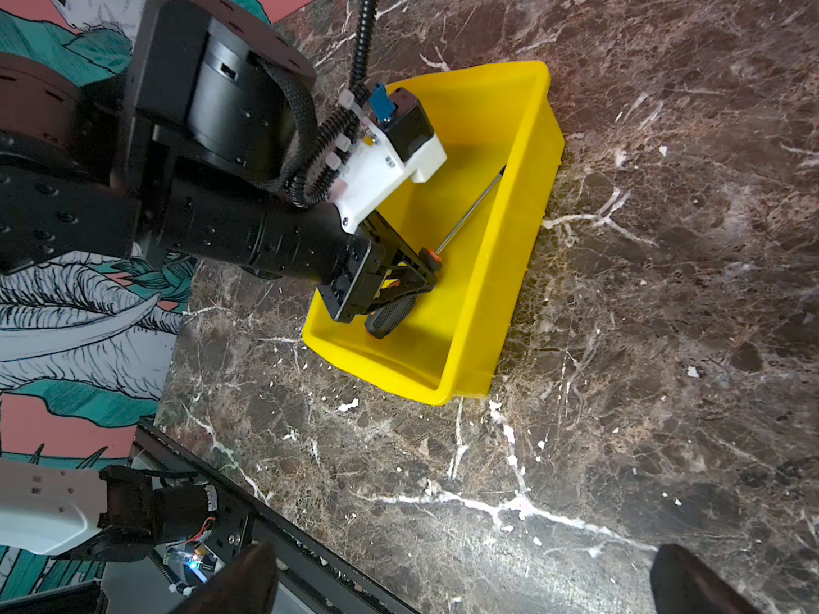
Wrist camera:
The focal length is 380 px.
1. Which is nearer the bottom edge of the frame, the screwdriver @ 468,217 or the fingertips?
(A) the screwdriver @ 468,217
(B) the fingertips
(B)
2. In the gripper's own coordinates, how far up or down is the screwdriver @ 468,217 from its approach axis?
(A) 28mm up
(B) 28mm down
(A)
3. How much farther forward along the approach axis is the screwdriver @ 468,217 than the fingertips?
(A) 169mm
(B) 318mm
(B)
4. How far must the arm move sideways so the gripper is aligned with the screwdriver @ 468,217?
12mm right
